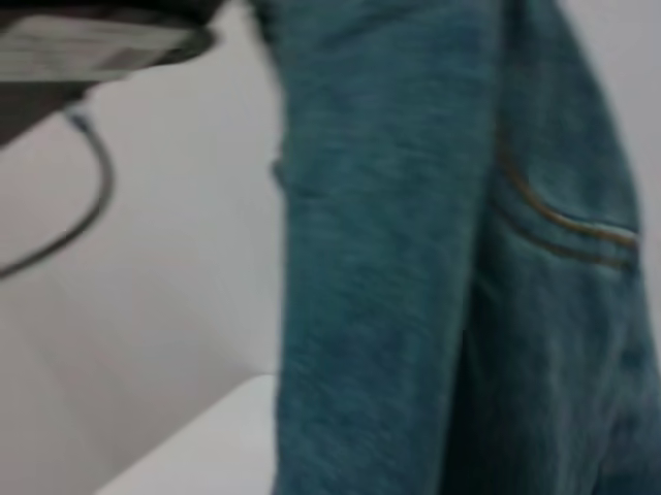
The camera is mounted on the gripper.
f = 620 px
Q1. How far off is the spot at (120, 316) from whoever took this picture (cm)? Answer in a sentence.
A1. The range from the camera to the spot at (120, 316) is 90.0 centimeters.

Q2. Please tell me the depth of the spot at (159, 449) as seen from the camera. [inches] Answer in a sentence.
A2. Along the camera's viewing axis, the spot at (159, 449) is 26.9 inches out.

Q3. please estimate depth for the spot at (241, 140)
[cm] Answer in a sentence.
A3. From the viewpoint of this photo, the spot at (241, 140) is 56.2 centimeters away.

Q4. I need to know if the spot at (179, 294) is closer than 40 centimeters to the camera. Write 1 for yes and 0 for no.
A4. 0

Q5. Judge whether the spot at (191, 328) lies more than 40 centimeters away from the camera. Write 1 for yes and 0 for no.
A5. 1

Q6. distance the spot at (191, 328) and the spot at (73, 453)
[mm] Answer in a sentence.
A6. The spot at (191, 328) and the spot at (73, 453) are 604 millimeters apart.

